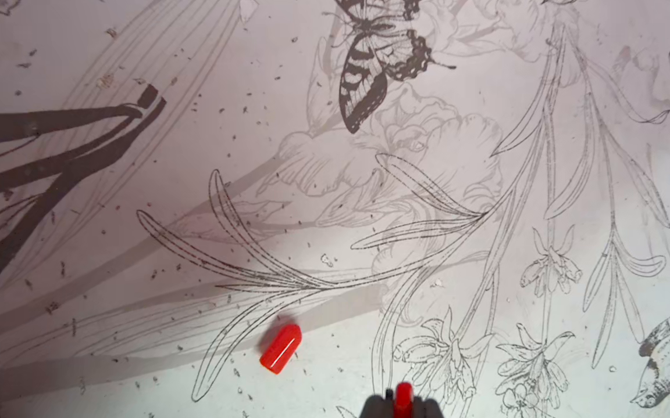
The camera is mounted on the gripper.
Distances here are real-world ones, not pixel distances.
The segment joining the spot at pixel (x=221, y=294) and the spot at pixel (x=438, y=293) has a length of 9.3 cm.
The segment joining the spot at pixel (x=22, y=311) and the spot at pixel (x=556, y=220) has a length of 22.8 cm.
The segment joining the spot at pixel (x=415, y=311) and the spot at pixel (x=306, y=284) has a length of 5.1 cm.
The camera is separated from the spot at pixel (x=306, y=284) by 17.0 cm.
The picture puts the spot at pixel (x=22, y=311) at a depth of 15.4 cm.
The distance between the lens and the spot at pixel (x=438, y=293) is 18.0 cm.
